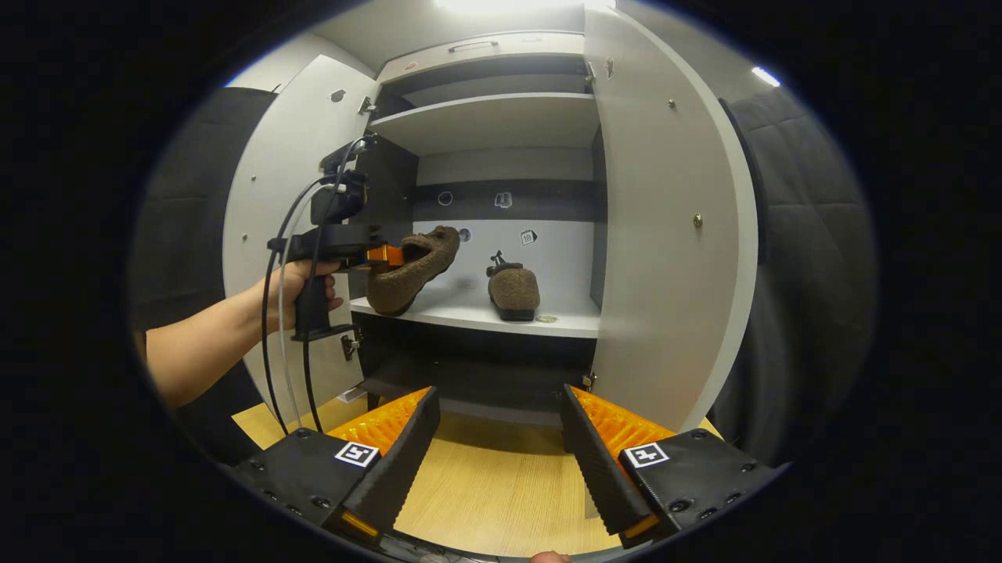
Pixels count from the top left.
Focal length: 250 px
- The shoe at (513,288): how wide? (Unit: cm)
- 7.8 centimetres
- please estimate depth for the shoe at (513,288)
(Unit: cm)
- 37.7 centimetres
